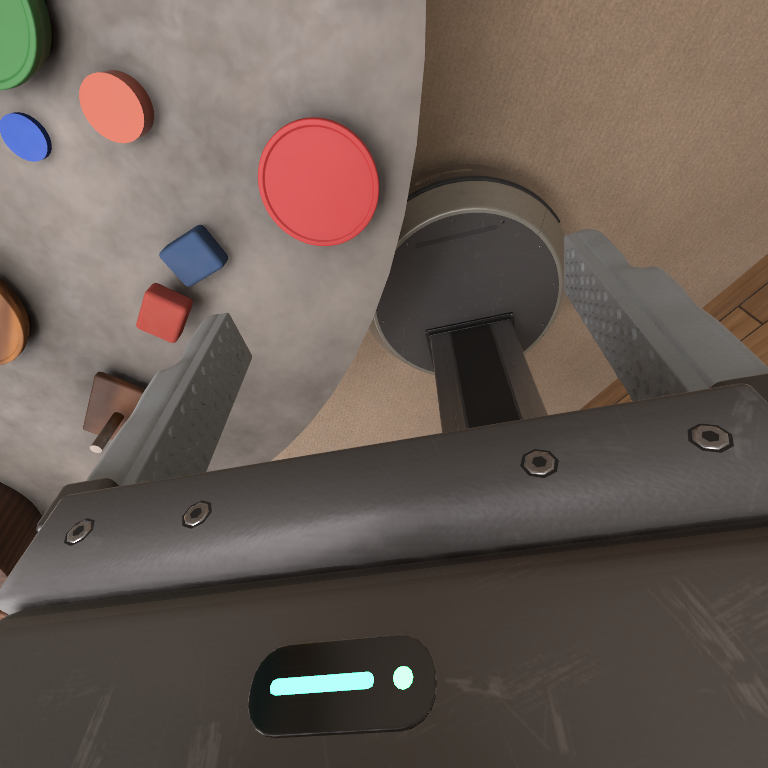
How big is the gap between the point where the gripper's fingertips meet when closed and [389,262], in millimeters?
418

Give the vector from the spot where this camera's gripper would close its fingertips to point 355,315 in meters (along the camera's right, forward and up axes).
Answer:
(-0.041, 0.447, 0.064)

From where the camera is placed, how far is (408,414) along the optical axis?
1.69m

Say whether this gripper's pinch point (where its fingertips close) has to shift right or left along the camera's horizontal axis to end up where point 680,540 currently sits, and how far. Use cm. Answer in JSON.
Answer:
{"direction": "right", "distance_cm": 2.9}

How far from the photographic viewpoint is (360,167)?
0.45 metres

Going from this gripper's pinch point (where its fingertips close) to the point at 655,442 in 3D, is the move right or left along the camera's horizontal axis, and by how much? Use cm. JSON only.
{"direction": "right", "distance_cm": 3.2}

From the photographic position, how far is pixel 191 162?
0.47 metres

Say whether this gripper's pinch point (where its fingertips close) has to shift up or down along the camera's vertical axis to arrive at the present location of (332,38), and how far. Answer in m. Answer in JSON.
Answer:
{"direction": "up", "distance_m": 0.289}

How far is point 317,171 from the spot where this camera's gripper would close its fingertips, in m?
0.36

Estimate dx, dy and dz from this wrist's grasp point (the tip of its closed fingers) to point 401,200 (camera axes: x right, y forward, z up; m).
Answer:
(0.017, 0.352, 0.179)

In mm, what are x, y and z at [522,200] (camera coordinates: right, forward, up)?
(313, 1006, 415)

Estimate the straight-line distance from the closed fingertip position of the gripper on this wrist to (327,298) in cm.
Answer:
44.2

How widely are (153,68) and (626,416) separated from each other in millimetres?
536

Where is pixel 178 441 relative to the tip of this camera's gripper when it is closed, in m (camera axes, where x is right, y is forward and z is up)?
(-0.055, -0.036, -0.043)

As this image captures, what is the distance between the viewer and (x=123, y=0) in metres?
0.39

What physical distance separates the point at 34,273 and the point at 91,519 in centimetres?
64.6

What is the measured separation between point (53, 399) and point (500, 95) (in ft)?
3.63

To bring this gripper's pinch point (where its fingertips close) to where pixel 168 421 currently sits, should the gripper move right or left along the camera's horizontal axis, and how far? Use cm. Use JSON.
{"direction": "left", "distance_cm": 5.7}

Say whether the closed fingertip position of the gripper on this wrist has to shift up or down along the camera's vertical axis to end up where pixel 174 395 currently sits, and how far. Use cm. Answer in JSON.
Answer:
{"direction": "down", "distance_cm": 3.1}

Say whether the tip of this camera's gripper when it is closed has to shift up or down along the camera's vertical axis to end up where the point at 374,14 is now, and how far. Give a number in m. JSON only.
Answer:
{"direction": "up", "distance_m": 0.302}
